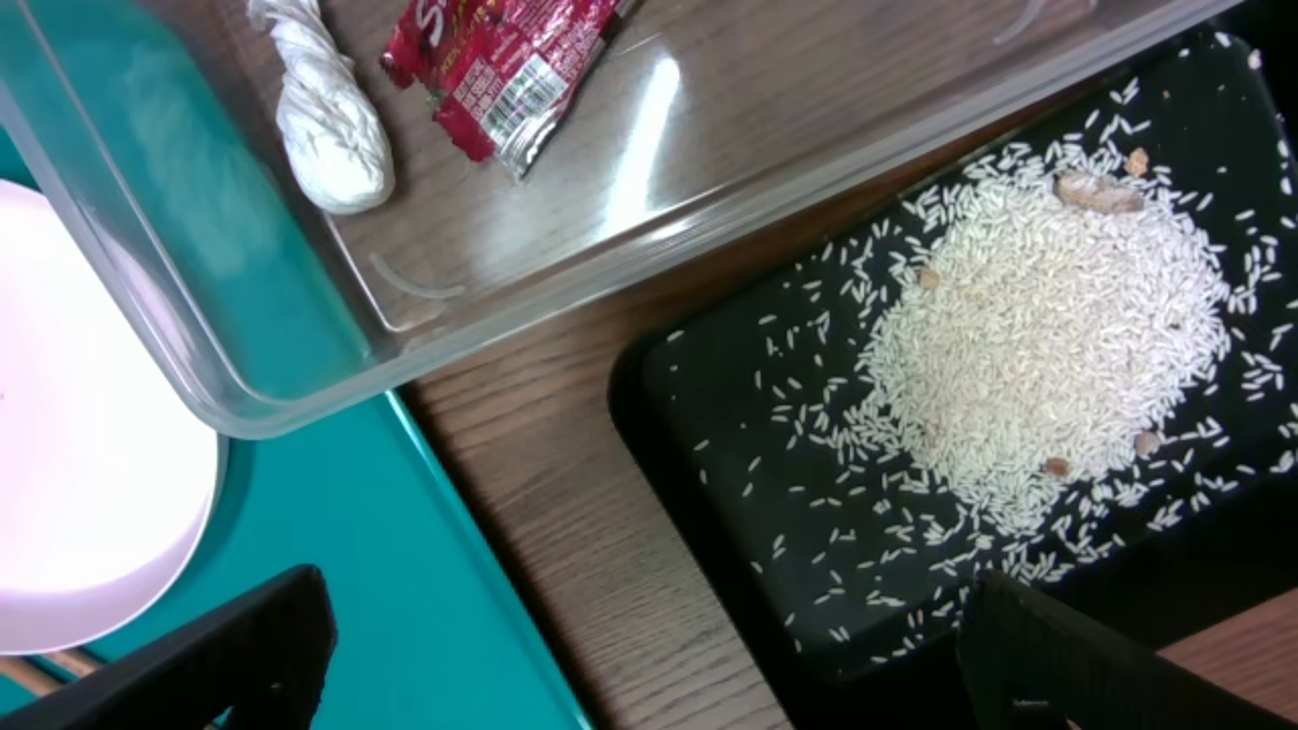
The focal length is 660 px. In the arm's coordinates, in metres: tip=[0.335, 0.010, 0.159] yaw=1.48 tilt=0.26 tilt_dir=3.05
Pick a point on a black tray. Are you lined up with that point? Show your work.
Black tray: pixel (1197, 570)
Spot straight below the gripper: (645, 380)
Error right in the image ≈ 0.210 m
Error up in the image ≈ -0.069 m
Image right, in the arm's axes = (cos(yaw), sin(yaw)) = (cos(1.48), sin(1.48)) = (0.091, 0.996)
Image up, in the arm's axes = (-sin(yaw), cos(yaw)) = (-0.996, 0.091)
Move = error right × image right + error up × image up = 0.210 × (0.091, 0.996) + (-0.069) × (-0.996, 0.091) = (0.088, 0.203) m
Target = tip + move = (0.335, 0.010) + (0.088, 0.203) = (0.423, 0.213) m
Length of the move = √(0.088² + 0.203²) = 0.221 m
Lined up (within 0.02 m)? 0.221 ≥ 0.02, so no
